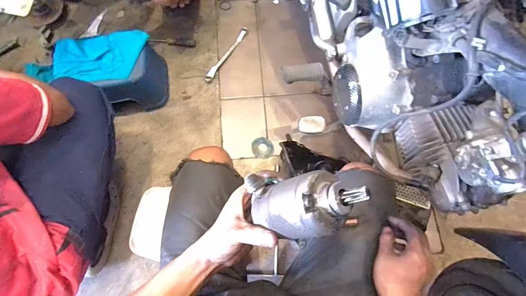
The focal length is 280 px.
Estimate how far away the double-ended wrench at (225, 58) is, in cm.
96.2
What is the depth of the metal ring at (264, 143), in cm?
87.9
